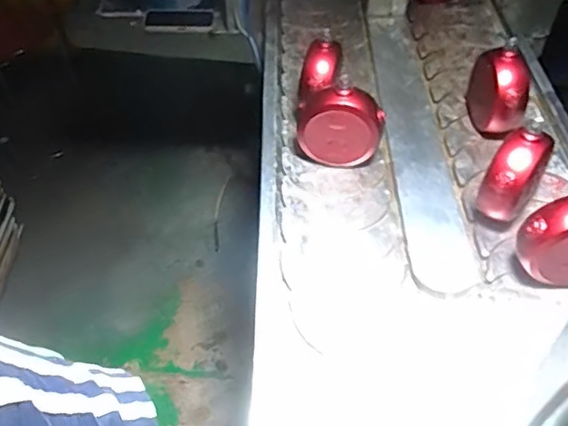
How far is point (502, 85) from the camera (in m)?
0.956
